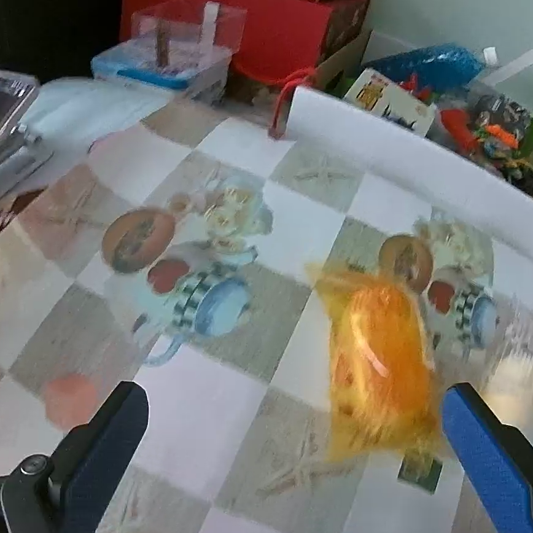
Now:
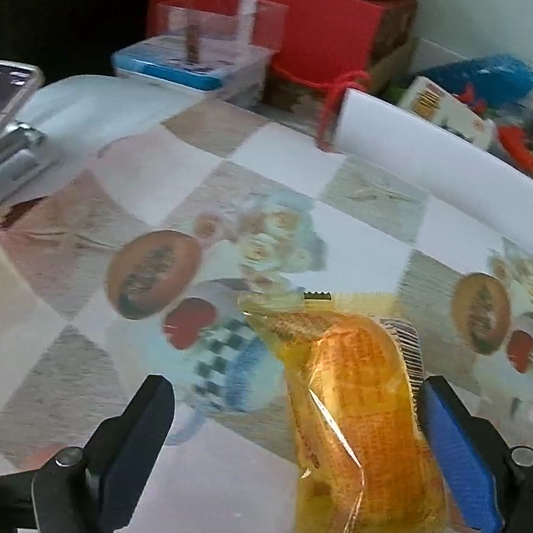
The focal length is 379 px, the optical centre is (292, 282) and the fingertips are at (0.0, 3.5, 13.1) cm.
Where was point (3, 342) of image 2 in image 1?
[22, 296]
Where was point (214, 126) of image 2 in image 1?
[183, 122]
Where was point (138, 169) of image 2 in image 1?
[123, 160]
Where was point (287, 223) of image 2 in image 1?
[242, 198]
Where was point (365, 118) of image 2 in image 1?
[311, 110]
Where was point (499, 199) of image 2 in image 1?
[432, 175]
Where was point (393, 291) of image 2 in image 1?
[327, 249]
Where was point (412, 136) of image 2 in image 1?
[352, 124]
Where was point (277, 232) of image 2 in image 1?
[234, 205]
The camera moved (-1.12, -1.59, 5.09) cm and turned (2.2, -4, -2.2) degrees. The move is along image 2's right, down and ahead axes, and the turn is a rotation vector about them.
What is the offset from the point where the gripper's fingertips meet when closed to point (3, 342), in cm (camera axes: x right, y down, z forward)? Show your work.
In image 1: (22, 296)
Lens distortion: too large to triangulate
Estimated depth ≈ 12.6 cm
Right of the camera ≈ -12.4 cm
Down from the camera ≈ 2.6 cm
Offset = (right, down, depth) - fingertips = (-12.4, 2.6, 12.6) - (0.0, 3.5, 13.1) = (-12.4, -0.9, -0.5) cm
Is that point where the fingertips would close? no
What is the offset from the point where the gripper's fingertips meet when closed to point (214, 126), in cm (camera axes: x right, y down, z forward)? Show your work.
In image 1: (183, 122)
Lens distortion: too large to triangulate
Estimated depth ≈ 23.9 cm
Right of the camera ≈ -5.3 cm
Down from the camera ≈ -10.6 cm
Offset = (right, down, depth) - fingertips = (-5.3, -10.6, 23.9) - (0.0, 3.5, 13.1) = (-5.3, -14.1, 10.8) cm
Is that point where the fingertips would close? no
